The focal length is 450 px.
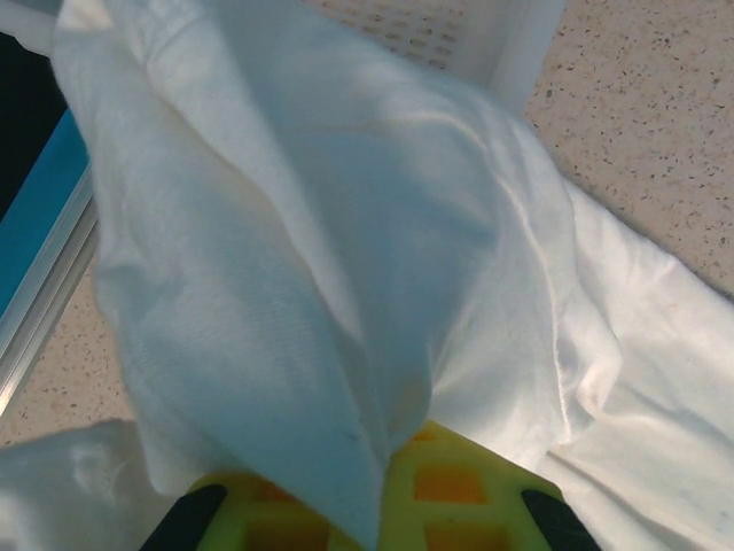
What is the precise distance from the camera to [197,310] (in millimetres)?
73

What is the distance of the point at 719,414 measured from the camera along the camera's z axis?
0.222m

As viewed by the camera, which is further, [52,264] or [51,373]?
[52,264]

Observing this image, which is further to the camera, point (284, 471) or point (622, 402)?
point (622, 402)

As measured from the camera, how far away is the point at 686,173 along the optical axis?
0.818ft

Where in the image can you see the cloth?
(287, 253)

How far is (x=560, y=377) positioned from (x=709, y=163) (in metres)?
0.155

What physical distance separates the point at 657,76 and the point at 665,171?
2.37 inches

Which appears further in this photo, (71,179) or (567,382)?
(71,179)

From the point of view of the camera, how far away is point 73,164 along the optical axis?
11.84 inches

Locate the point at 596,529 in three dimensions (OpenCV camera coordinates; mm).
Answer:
(113, 125, 216)

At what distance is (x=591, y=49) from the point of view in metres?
0.269

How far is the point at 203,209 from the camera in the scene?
81 mm

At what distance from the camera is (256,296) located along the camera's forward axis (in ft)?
0.237

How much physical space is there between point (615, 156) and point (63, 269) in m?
0.344

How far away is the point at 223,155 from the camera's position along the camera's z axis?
8.5 centimetres

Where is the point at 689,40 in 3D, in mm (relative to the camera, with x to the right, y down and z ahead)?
(193, -140, 264)

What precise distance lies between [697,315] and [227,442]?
25.2 centimetres
